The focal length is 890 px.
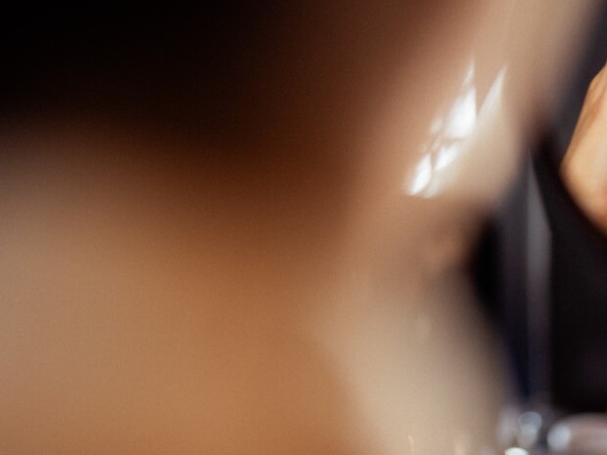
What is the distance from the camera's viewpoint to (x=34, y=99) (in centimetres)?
58

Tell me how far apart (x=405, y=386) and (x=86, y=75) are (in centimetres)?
29

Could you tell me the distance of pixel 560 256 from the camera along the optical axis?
0.58m

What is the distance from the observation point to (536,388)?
0.61 m

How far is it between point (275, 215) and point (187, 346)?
0.11 metres

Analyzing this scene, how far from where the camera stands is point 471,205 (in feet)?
1.92

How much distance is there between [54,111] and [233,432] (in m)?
0.24

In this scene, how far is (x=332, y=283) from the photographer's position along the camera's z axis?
1.95 feet

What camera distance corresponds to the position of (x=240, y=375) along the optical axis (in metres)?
0.60

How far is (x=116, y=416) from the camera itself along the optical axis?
603 millimetres

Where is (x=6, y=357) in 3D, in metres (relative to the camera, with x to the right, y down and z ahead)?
(-0.20, 0.09, 0.61)

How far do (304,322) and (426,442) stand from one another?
114 mm

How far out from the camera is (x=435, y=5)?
57 cm

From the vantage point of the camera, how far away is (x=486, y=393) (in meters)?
0.61

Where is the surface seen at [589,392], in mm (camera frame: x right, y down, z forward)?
(193, 110, 610)

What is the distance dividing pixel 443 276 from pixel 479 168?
8 centimetres

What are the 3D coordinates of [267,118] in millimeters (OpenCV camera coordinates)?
(-24, -72, 580)

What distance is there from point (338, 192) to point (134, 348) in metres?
0.17
